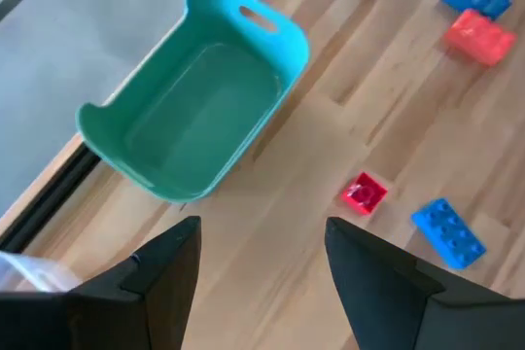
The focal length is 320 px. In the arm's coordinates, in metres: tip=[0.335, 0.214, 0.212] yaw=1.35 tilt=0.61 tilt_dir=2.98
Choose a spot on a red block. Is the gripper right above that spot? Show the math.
Red block: pixel (474, 35)
Going straight down, the gripper lands at: (261, 253)
Error right in the picture ≈ 0.245 m
Error up in the picture ≈ 0.234 m
Picture right, in the arm's axes = (cos(yaw), sin(yaw)) = (cos(1.35), sin(1.35)) = (0.219, 0.976)
Picture up, in the arm's axes = (-sin(yaw), cos(yaw)) = (-0.976, 0.219)
Move = error right * picture right + error up * picture up = 0.245 * (0.219, 0.976) + 0.234 * (-0.976, 0.219) = (-0.175, 0.290) m
Target = tip + move = (0.335, 0.214) + (-0.175, 0.290) = (0.160, 0.504) m
Distance to move = sqrt((-0.175)^2 + 0.290^2) = 0.339 m
Lined up (within 0.02 m)? 0.339 >= 0.02, so no
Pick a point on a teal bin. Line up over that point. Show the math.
Teal bin: pixel (178, 124)
Going straight down, the gripper lands at: (261, 253)
Error right in the picture ≈ -0.090 m
Error up in the picture ≈ 0.140 m
Picture right, in the arm's axes = (cos(yaw), sin(yaw)) = (cos(1.35), sin(1.35)) = (0.219, 0.976)
Picture up, in the arm's axes = (-sin(yaw), cos(yaw)) = (-0.976, 0.219)
Move = error right * picture right + error up * picture up = -0.090 * (0.219, 0.976) + 0.140 * (-0.976, 0.219) = (-0.156, -0.057) m
Target = tip + move = (0.335, 0.214) + (-0.156, -0.057) = (0.179, 0.157) m
Distance to move = sqrt((-0.156)^2 + (-0.057)^2) = 0.166 m
Lined up to begin with (within 0.02 m)? 0.166 >= 0.02, so no
